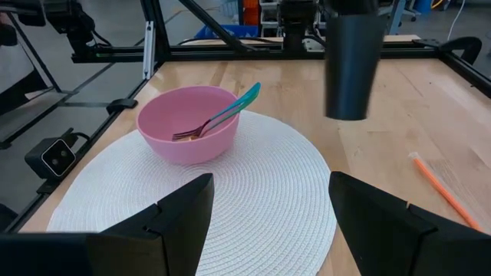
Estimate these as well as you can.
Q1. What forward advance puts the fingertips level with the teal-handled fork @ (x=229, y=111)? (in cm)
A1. 25.7

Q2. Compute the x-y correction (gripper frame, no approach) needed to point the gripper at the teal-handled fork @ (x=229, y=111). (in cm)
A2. left: 3.5, down: 3.4

